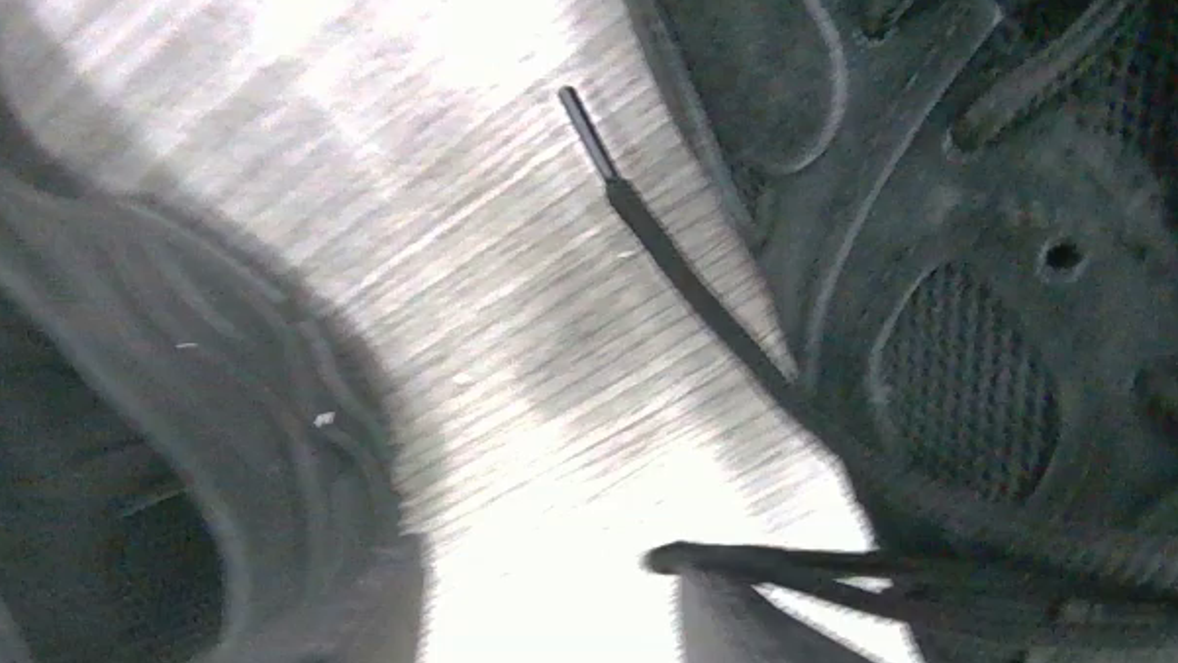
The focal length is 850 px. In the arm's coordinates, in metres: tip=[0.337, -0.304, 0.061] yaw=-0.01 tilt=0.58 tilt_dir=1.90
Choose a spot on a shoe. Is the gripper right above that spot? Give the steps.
Shoe: at (81, 565)
Where the gripper would land: (585, 477)
Gap right in the picture ~ -0.061 m
Gap up in the picture ~ 0.009 m, ignoring height (the point only appears below the landing spot because of the viewpoint)
Picture right, in the arm's axes = (cos(yaw), sin(yaw)) = (cos(-0.01), sin(-0.01)) = (1.000, -0.010)
Picture up, in the arm's axes = (-sin(yaw), cos(yaw)) = (0.010, 1.000)
Move = gap right * picture right + gap up * picture up = -0.061 * (1.000, -0.010) + 0.009 * (0.010, 1.000) = (-0.061, 0.010) m
Target = tip + move = (0.337, -0.304) + (-0.061, 0.010) = (0.276, -0.294) m
Distance to move = sqrt((-0.061)**2 + 0.010**2) = 0.062 m
Lined up (within 0.02 m)? 0.062 >= 0.02, so no
